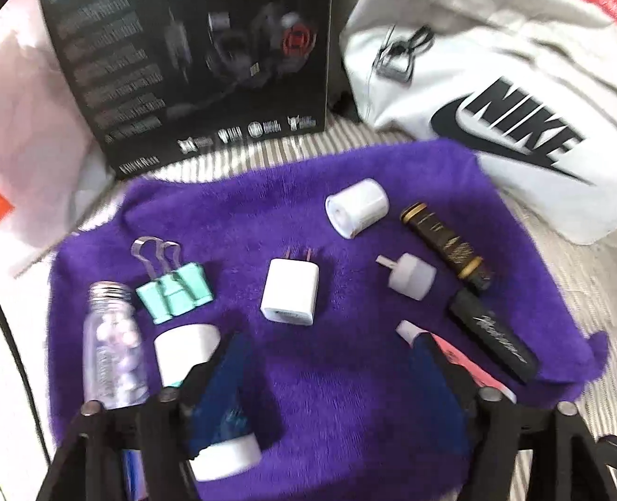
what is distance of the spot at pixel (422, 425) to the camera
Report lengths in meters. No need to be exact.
0.12
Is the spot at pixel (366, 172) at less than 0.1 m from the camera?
no
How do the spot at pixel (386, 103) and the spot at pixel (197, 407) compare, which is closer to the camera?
spot at pixel (197, 407)
